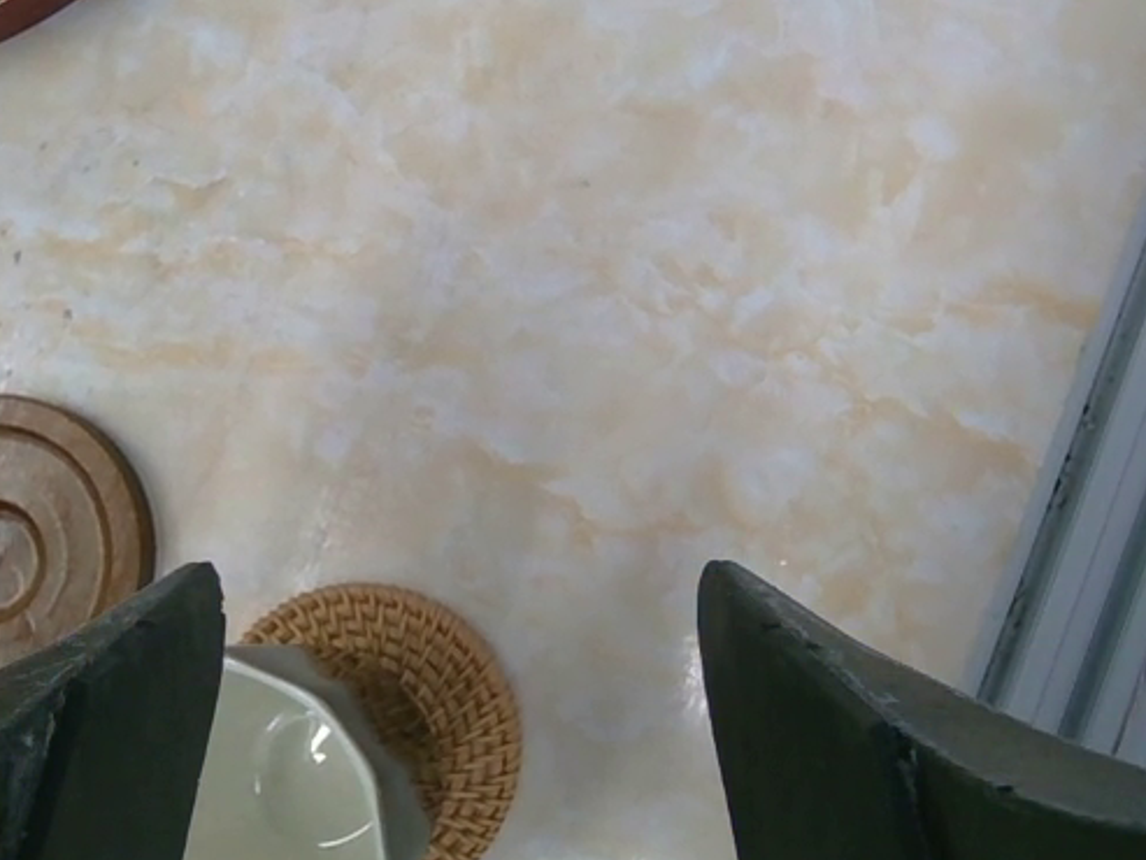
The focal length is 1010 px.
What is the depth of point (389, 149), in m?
0.342
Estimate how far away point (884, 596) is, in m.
0.305
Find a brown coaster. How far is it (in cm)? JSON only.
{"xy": [387, 640], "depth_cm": 31.5}
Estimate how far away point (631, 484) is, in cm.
31.8
